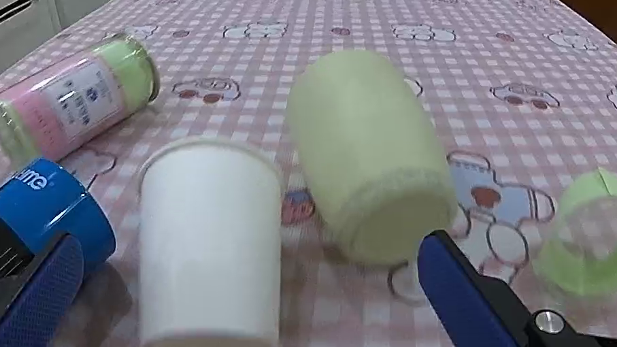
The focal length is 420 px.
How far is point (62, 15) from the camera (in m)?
1.523
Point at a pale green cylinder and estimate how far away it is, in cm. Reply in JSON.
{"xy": [366, 150], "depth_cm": 17.8}
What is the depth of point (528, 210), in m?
0.211
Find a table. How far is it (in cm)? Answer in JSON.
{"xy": [386, 28], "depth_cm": 48.3}
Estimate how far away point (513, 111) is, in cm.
30.5
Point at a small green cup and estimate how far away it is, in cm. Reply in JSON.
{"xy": [598, 230], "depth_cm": 14.5}
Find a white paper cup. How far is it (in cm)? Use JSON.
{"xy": [209, 252], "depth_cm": 15.0}
